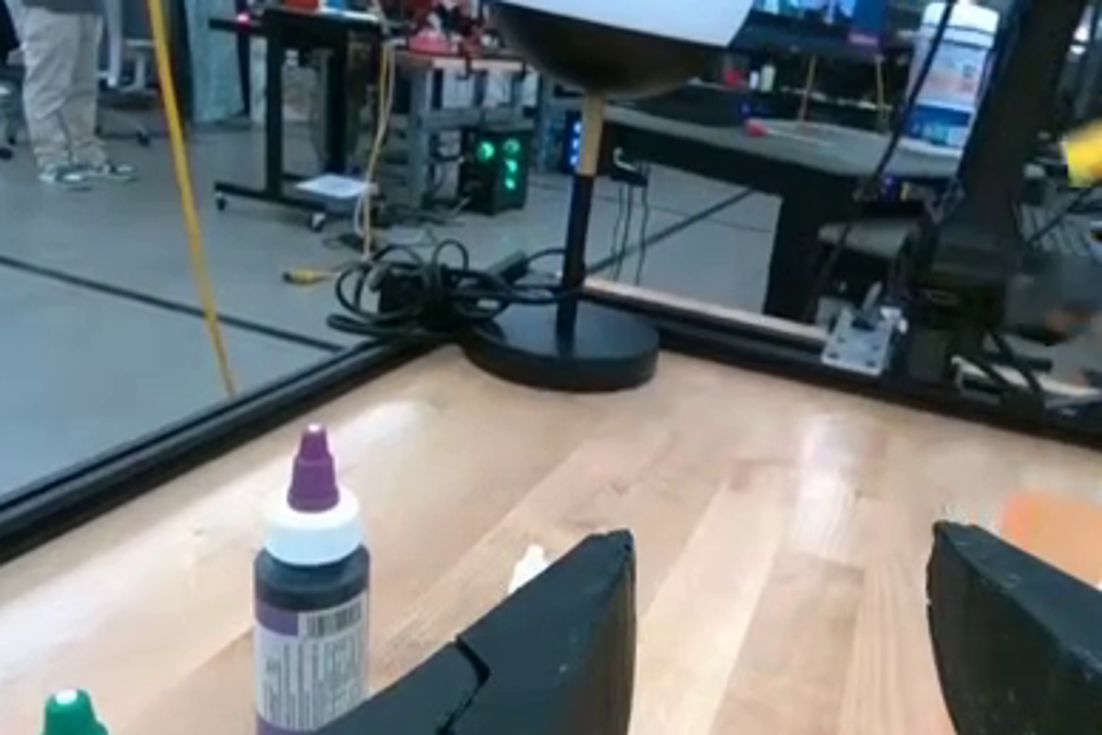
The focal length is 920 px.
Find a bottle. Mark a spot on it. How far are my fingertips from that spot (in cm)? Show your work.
Where the fingertips would meet: pixel (775, 551), depth ≈ 11.0 cm
Bottle: pixel (313, 568), depth ≈ 27.6 cm
Forward = object depth - fingertip depth = 27.6 - 11.0 = 16.6 cm
Right of the fingertips ≈ -12.3 cm
Down from the fingertips ≈ 3.5 cm
Straight-line distance = √(forward² + right² + down²) = √(16.6² + (-12.3)² + 3.5²) = 21.0 cm
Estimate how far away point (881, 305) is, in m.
0.812
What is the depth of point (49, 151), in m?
4.354
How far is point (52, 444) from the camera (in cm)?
220.6
